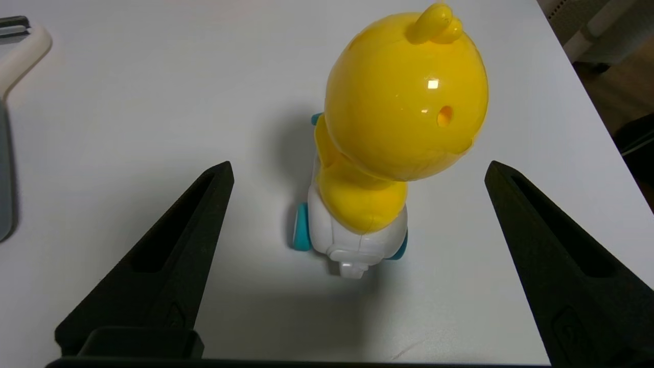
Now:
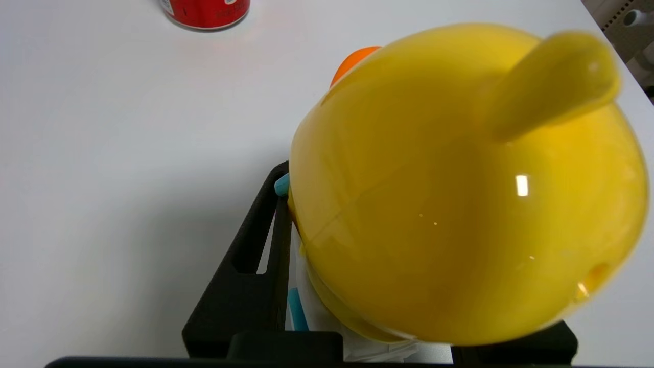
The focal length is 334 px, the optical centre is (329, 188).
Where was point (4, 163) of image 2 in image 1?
[60, 50]
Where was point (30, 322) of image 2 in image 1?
[103, 150]
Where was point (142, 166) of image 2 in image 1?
[168, 58]
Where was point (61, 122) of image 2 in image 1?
[98, 24]
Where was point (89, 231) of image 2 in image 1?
[134, 98]
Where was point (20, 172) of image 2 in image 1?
[73, 57]
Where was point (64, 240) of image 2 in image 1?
[117, 103]
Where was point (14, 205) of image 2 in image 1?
[74, 79]
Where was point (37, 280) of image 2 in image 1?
[102, 126]
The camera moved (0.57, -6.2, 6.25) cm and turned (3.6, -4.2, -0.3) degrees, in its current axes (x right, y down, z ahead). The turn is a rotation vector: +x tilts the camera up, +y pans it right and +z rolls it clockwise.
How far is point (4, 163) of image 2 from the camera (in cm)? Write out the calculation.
Match in image 1: (60, 50)
Lens distortion: small
With the camera's turn undone = (60, 50) rotated by (-3.6, 4.2, 0.3) degrees = (104, 79)
Shift in x = 104 − 4 = 100 px
Pixels from centre = 104 − 329 = -225 px
Depth = (focal length × move right − pixels from centre × move ahead) / shift = (334 × 0.57 − (-225) × 6.25) / 100 = (190.38 − (-1406.25)) / 100 = 1596.63 / 100 = 16.0 cm
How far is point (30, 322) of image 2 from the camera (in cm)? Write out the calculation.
Match in image 1: (103, 150)
Lens distortion: small
With the camera's turn undone = (103, 150) rotated by (-3.6, 4.2, 0.3) degrees = (138, 171)
Shift in y = 171 − 322 = -151 px
Pixels from centre = 171 − 188 = -17 px
Depth = (focal length × move down − pixels from centre × move ahead) / shift = (334 × (-6.2) − (-17) × 6.25) / (-151) = (-2070.8 − (-106.25)) / (-151) = -1964.55 / (-151) = 13.0 cm
